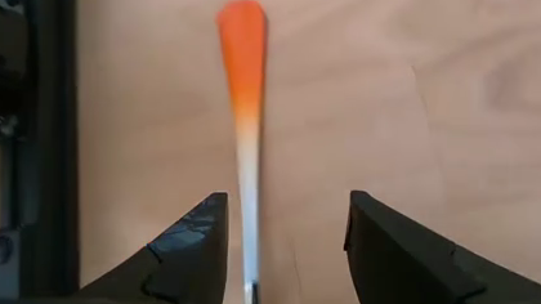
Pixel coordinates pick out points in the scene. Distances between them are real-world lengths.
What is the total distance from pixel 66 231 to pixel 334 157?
108mm

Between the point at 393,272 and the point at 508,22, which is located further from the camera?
the point at 508,22

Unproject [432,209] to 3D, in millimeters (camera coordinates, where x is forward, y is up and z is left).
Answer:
(123, -16, -46)

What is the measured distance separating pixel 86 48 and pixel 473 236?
0.173m

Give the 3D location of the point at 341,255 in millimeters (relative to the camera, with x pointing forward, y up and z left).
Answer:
(129, -31, -21)

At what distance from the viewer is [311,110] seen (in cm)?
14.2

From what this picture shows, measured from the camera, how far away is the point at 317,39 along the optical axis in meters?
0.147

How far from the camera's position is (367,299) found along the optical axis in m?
0.090

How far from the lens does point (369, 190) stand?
131 millimetres

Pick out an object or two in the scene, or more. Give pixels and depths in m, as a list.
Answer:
- orange-handled fork [241, 94]: 0.152 m

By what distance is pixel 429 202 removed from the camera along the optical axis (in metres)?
0.124

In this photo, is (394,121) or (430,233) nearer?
(430,233)

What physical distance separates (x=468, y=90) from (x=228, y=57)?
0.083m

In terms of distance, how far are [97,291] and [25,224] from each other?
11.7 cm

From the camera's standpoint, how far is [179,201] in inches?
6.02

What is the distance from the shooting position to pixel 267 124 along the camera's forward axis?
14.7 cm

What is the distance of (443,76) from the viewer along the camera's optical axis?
13.0 centimetres

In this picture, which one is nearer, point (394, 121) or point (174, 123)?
point (394, 121)
